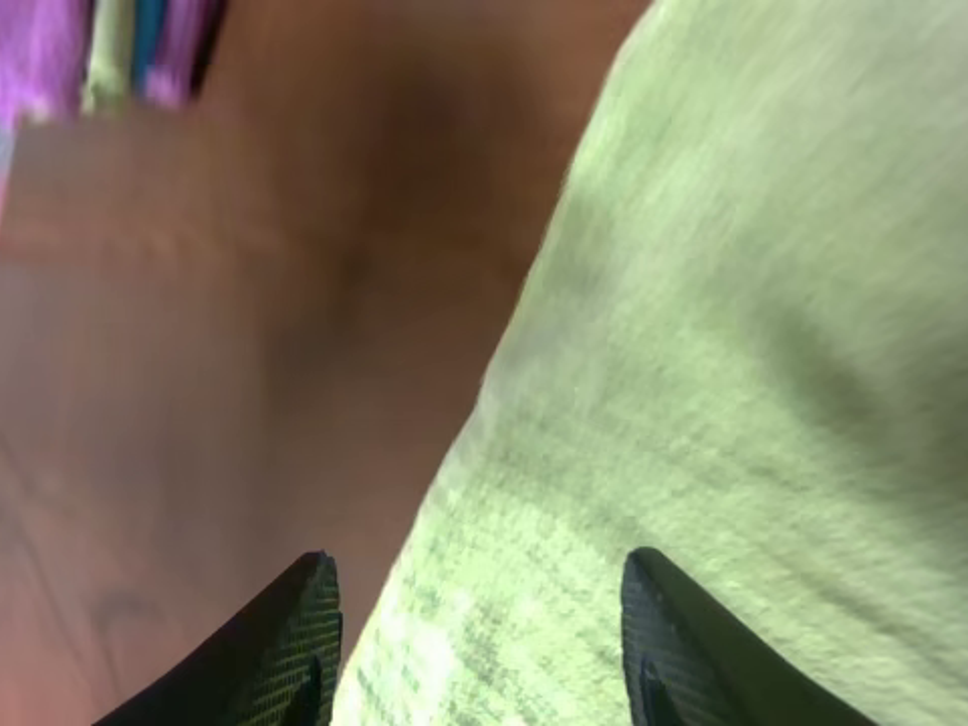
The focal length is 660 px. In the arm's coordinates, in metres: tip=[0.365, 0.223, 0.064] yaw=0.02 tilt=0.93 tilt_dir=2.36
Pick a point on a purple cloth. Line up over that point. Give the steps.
Purple cloth: at (15, 41)
Going straight down, the gripper lands at: (695, 559)
Offset right in the image ≈ -0.332 m
Offset up in the image ≈ 0.251 m
Image right, in the arm's axes = (cos(yaw), sin(yaw)) = (cos(0.02), sin(0.02)) = (1.000, 0.020)
Image up, in the arm's axes = (-sin(yaw), cos(yaw)) = (-0.020, 1.000)
Move = offset right * image right + offset up * image up = -0.332 * (1.000, 0.020) + 0.251 * (-0.020, 1.000) = (-0.337, 0.244) m
New position = tip + move = (0.365, 0.223) + (-0.337, 0.244) = (0.028, 0.467) m
Distance to move = sqrt((-0.337)^2 + 0.244^2) = 0.416 m
Lined up before moving (within 0.02 m)? 0.416 >= 0.02, so no
